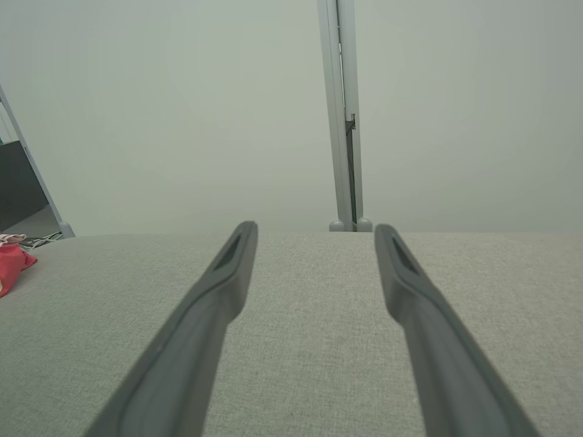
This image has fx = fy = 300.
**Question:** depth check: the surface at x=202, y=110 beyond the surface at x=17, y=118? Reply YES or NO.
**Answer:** NO

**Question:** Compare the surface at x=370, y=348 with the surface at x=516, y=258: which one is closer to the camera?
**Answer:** It looks like the surface at x=370, y=348 is nearer.

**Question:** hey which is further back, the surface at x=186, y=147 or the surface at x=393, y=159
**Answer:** Probably the surface at x=186, y=147.

